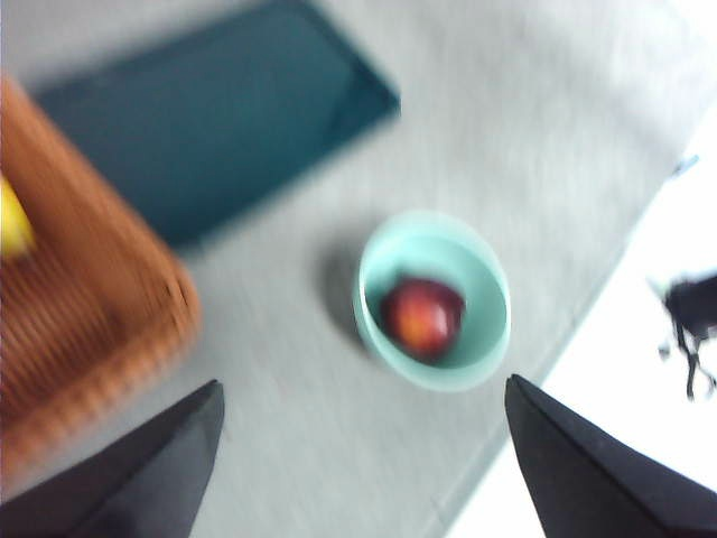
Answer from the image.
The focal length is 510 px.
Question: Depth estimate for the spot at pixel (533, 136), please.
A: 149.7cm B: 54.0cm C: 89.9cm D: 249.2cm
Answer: B: 54.0cm

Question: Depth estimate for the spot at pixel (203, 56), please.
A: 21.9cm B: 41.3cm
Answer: B: 41.3cm

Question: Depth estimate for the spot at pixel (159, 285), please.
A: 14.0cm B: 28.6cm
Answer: B: 28.6cm

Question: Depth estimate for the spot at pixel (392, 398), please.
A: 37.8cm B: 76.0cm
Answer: A: 37.8cm

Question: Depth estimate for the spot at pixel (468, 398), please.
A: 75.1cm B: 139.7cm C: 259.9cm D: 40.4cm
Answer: D: 40.4cm

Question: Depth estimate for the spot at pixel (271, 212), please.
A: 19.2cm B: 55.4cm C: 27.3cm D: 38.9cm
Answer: D: 38.9cm

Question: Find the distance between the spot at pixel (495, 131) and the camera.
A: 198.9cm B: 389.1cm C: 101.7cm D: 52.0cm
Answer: D: 52.0cm

